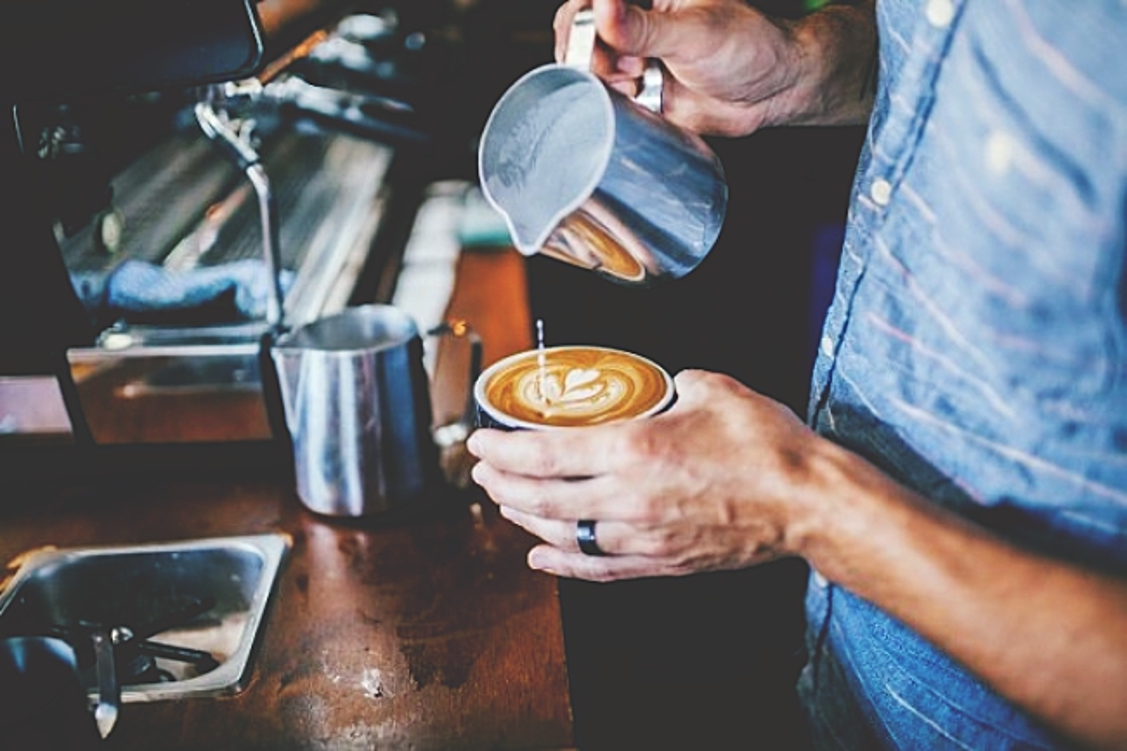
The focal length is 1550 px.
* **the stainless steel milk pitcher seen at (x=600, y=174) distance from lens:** 64 cm
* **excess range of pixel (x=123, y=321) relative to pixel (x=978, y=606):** 34 cm
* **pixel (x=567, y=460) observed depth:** 64 cm
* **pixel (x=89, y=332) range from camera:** 91 cm
